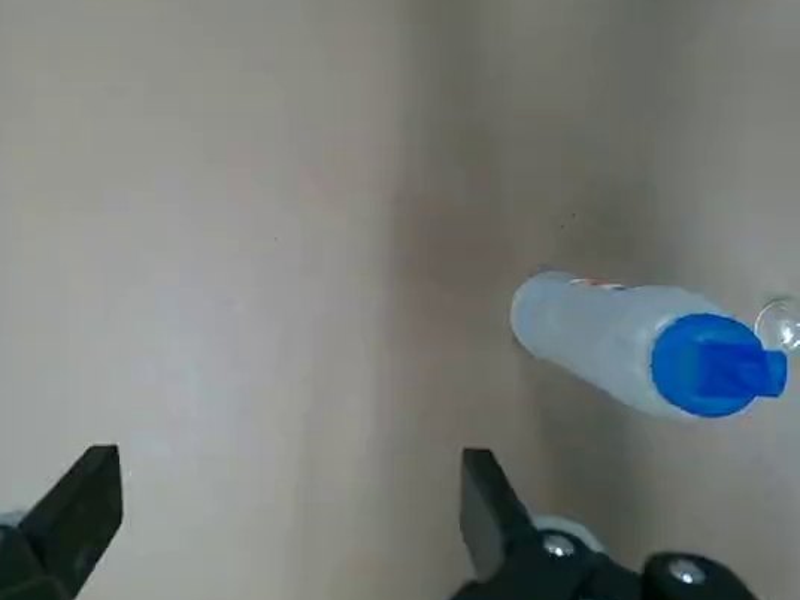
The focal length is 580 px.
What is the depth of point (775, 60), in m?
0.575
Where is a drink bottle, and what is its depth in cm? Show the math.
Position in the image: (638, 344)
Edges: (624, 402), (672, 286)
Size in pixels = √((672 − 624)² + (402 − 286)²) = 126 px
Actual size ≈ 8.7 cm
Distance = focal length × actual size / size in pixels = 580 × 8.7 / 126 = 40.0 cm
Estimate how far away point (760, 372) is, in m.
0.331
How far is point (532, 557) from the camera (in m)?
0.093
